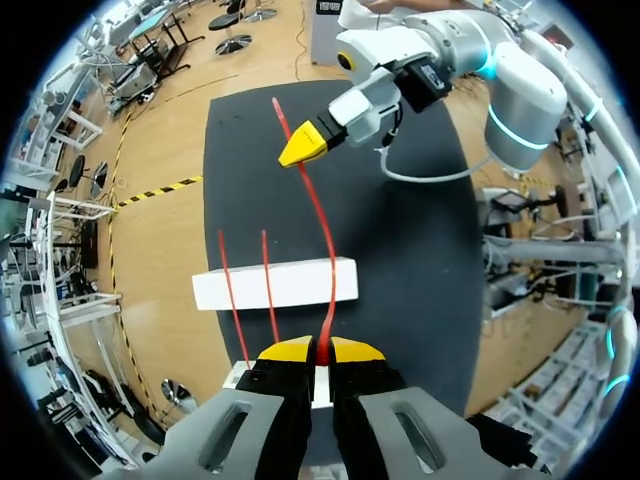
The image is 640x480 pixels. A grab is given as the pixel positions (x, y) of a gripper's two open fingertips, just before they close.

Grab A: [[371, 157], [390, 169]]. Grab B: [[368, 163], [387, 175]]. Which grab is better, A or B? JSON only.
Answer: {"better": "A", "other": "misses"}

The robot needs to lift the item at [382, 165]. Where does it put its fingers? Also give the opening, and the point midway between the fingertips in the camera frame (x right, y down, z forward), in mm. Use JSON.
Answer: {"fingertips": [[374, 155], [405, 181]], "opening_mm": 88, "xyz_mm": [144, -174, 430]}

